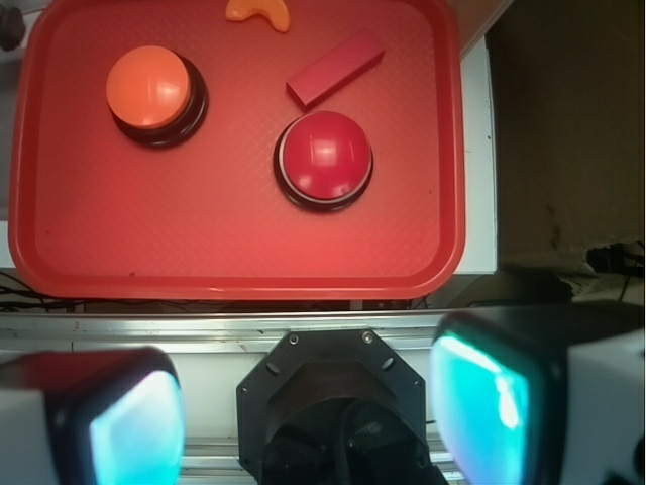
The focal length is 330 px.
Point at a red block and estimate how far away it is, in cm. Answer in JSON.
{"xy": [334, 69], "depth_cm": 29.0}
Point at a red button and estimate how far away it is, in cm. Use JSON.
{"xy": [326, 158], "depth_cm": 26.8}
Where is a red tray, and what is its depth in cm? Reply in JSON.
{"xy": [445, 203], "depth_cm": 29.8}
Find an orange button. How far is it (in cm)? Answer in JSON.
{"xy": [151, 90], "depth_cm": 26.2}
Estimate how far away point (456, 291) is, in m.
0.320
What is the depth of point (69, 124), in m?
0.294
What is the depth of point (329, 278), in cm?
29.8
